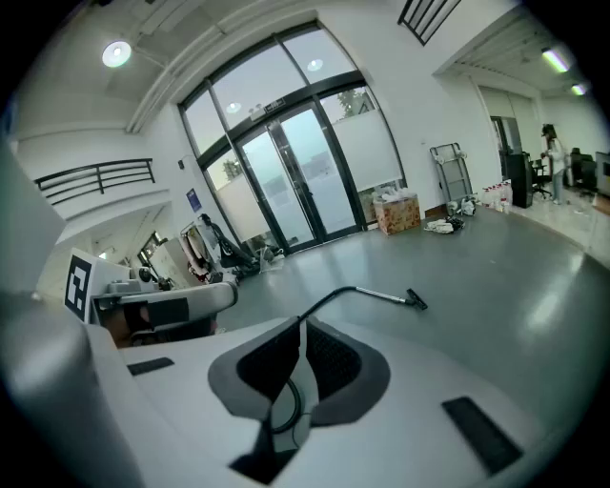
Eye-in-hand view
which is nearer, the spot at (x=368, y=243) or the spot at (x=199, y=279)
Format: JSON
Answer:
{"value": "spot at (x=368, y=243)"}
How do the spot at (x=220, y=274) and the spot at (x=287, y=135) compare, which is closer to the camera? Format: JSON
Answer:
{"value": "spot at (x=287, y=135)"}
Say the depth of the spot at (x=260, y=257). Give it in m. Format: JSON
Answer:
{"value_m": 2.63}
